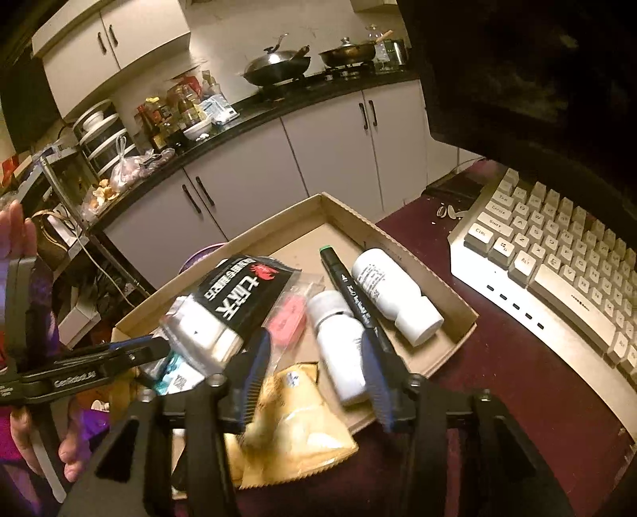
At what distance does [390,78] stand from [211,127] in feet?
2.638

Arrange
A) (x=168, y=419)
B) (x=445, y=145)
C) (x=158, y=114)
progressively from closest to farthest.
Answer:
1. (x=168, y=419)
2. (x=158, y=114)
3. (x=445, y=145)

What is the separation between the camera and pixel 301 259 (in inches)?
10.05

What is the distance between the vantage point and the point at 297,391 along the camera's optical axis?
0.131 metres

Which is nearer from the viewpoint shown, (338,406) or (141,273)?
(338,406)

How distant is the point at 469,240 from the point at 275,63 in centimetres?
101.6

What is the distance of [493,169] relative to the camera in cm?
27.0

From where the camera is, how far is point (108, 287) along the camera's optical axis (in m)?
0.740

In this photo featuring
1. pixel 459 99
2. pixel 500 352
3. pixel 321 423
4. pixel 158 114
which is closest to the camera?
pixel 321 423

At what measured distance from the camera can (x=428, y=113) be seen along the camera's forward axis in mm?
242

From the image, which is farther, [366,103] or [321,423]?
[366,103]

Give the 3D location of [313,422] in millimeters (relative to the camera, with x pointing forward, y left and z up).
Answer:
(114, 1, -82)

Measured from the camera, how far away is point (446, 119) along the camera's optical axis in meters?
0.227

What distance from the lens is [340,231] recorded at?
26.7cm

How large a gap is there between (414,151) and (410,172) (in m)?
0.126

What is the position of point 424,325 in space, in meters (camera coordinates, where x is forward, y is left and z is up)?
(0.147, -0.071, -0.036)

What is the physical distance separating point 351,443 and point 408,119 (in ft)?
4.311

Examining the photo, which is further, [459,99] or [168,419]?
[459,99]

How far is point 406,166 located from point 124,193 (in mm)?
1322

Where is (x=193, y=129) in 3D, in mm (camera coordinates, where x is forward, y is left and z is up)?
(715, 449, 516)

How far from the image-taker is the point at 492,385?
0.128 m

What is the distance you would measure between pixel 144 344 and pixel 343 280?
17.5 centimetres

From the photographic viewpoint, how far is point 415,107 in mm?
971
